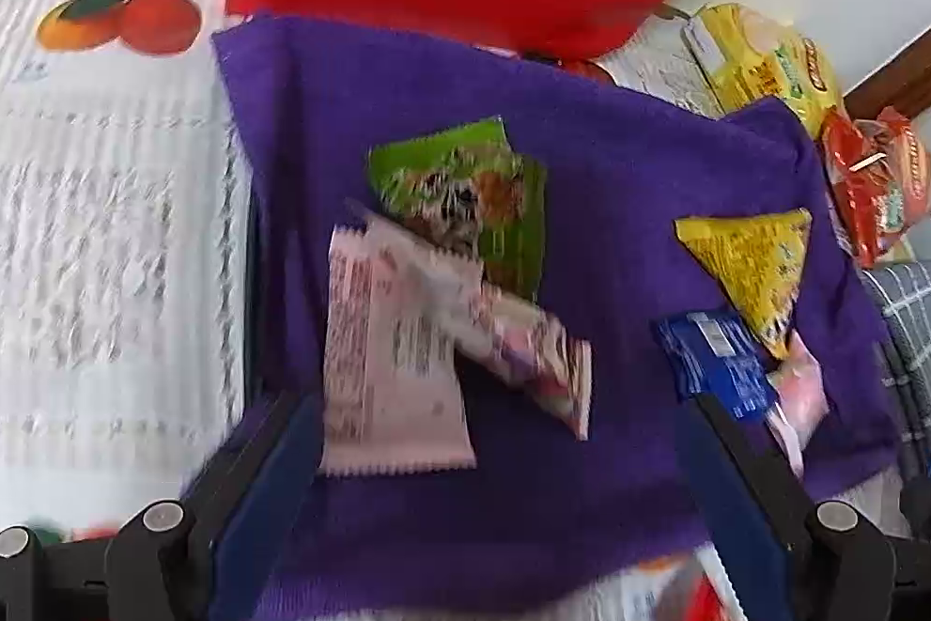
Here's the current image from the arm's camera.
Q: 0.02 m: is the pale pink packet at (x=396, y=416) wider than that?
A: yes
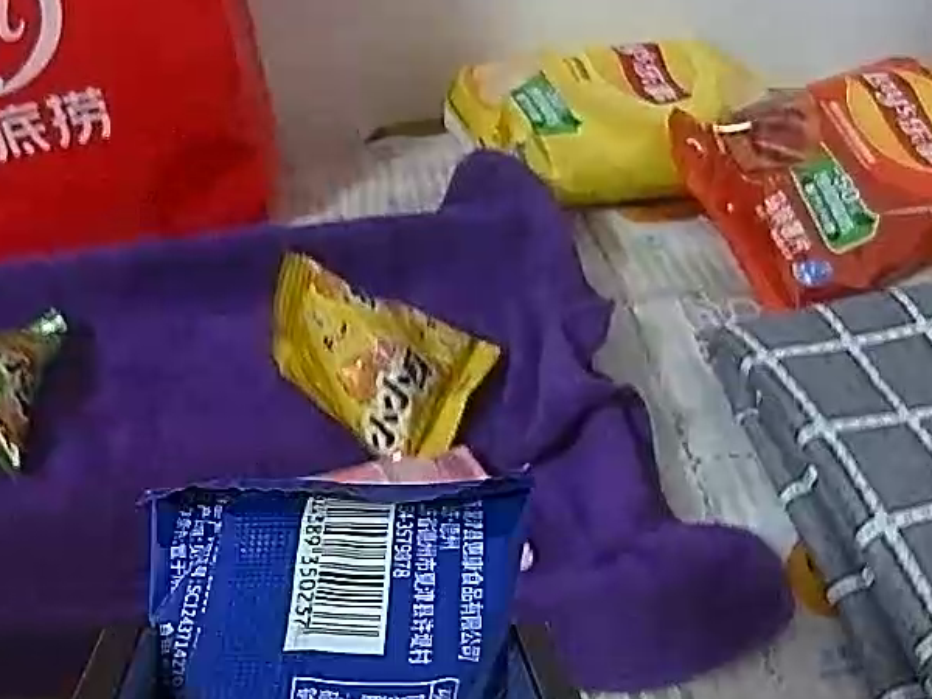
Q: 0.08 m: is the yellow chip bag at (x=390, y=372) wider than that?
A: no
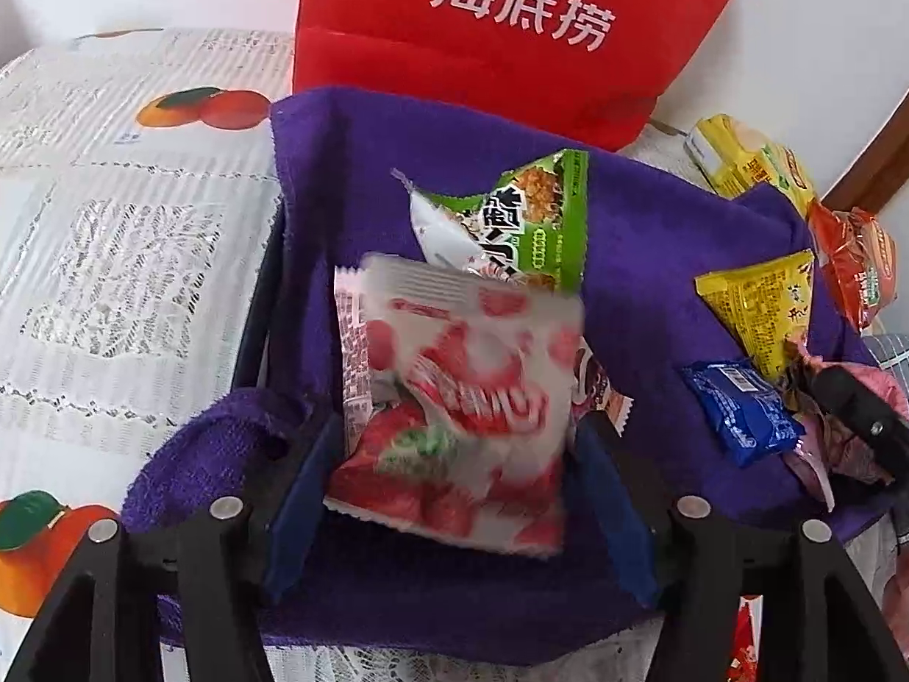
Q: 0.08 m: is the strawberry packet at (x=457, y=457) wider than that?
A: no
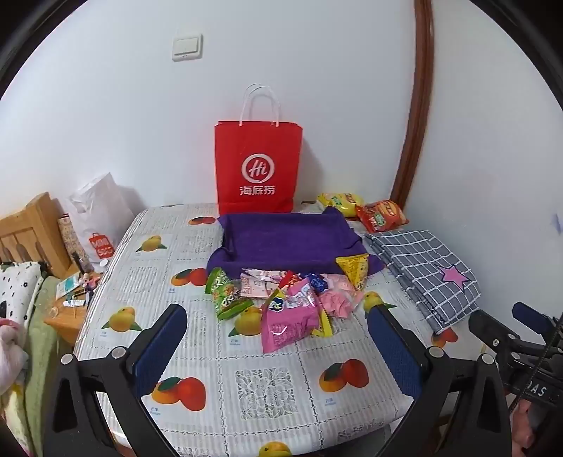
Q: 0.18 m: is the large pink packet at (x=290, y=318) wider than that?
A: no
